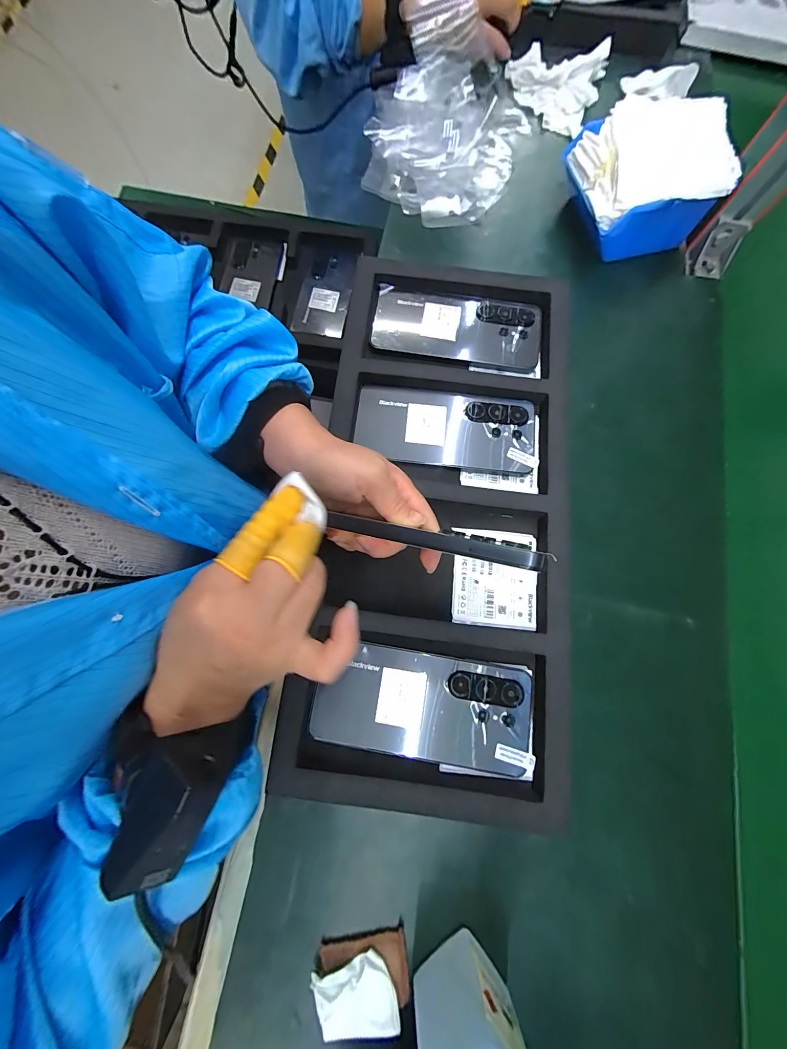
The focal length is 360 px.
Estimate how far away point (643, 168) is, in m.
0.34
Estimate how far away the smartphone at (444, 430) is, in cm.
33.6
